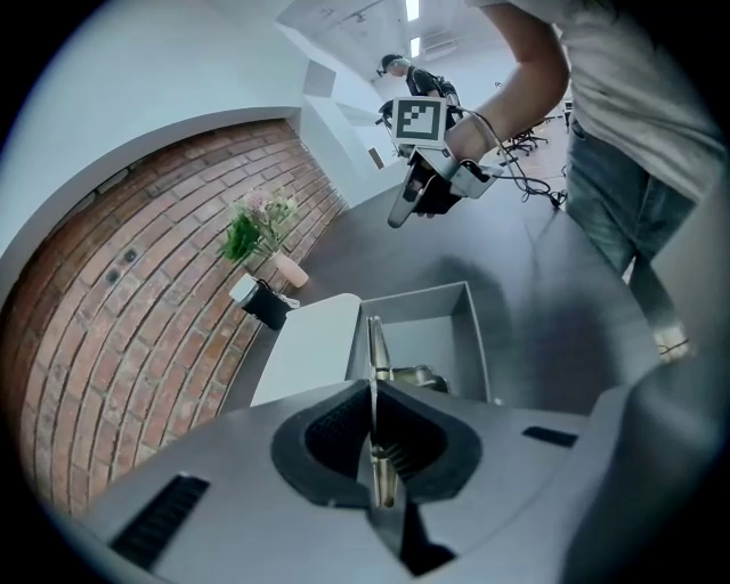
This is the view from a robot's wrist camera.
Q: Distance of the point at [469, 366] from camera < 10 centimetres? (Y/N)
A: N
Q: Give a pixel on any container, and its distance along the optical axis in centimeters.
A: [475, 325], 13.2 centimetres
Q: From where this photo was taken, how far away is the point at [465, 171] (centimeters)?
A: about 18.0 centimetres
